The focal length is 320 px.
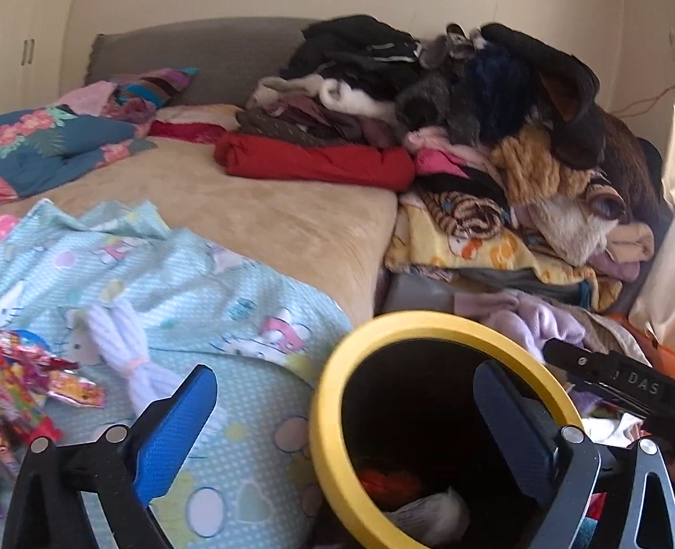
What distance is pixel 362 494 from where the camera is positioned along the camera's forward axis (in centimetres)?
15.1

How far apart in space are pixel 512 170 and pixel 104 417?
881 millimetres

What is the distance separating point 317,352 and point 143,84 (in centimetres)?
157.5

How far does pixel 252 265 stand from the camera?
0.35 metres

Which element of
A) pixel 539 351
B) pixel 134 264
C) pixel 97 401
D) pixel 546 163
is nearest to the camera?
pixel 97 401

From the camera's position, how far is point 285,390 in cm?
25.0

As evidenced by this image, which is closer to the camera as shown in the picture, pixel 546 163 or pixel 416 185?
pixel 546 163

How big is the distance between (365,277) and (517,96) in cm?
65.5

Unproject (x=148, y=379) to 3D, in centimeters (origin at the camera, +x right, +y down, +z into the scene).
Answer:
(-13.8, 7.6, 19.2)

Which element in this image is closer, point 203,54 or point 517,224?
point 517,224

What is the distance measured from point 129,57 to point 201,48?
55.8cm

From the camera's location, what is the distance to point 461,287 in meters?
0.84

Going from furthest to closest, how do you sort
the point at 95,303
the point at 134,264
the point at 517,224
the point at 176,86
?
the point at 176,86
the point at 517,224
the point at 134,264
the point at 95,303

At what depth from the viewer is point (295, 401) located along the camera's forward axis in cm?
24.5

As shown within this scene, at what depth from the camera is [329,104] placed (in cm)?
81.8

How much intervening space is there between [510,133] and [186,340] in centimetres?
83.3

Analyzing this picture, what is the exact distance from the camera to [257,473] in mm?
185

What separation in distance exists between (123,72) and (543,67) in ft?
6.64

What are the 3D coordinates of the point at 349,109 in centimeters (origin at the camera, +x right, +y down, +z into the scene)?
(3.4, -47.5, 82.5)

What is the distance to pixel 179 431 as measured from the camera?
0.08 metres

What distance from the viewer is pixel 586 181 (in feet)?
1.97

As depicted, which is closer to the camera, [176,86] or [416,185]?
[416,185]

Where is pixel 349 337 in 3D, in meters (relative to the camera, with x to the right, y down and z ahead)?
(0.010, 0.053, 0.263)
